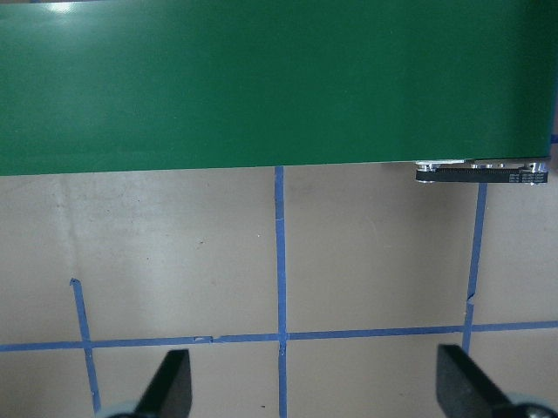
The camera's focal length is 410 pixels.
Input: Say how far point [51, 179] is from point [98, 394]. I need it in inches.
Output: Just about 11.2 in.
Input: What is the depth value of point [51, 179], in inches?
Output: That's 17.9 in.
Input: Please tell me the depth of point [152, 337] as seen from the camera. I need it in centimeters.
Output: Roughly 51.0 cm.
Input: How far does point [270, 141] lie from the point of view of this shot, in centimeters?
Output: 38.4 cm.
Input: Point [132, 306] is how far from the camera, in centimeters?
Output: Close to 49.9 cm.
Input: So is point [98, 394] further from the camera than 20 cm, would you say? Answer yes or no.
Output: yes
